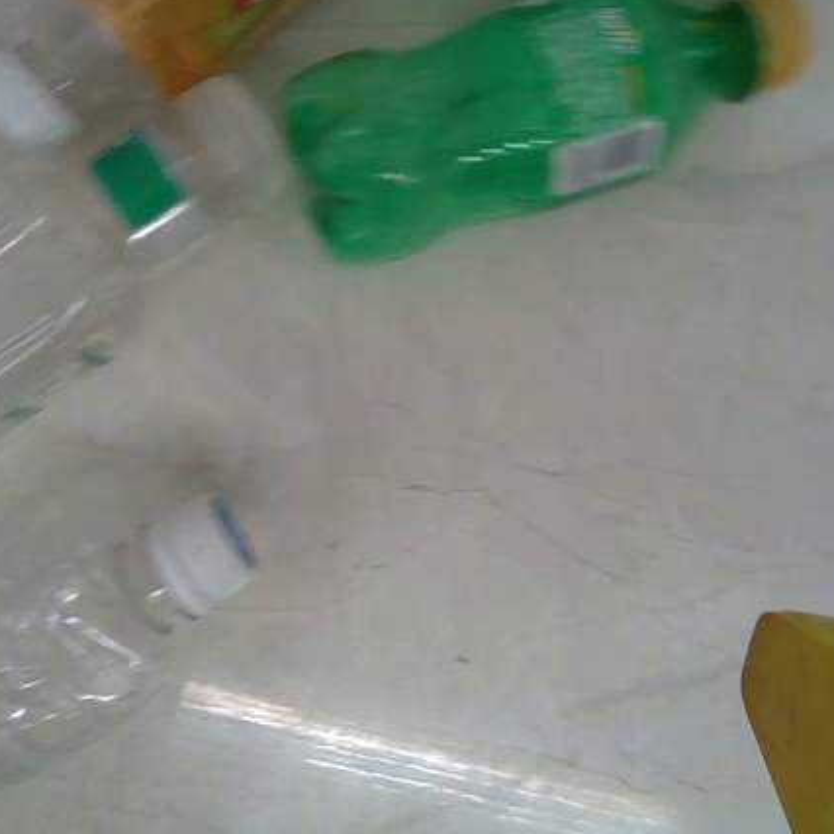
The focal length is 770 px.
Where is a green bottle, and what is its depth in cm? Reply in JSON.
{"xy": [556, 100], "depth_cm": 20.9}
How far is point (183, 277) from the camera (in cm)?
25.9
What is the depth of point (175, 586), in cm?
21.5
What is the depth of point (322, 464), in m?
0.263
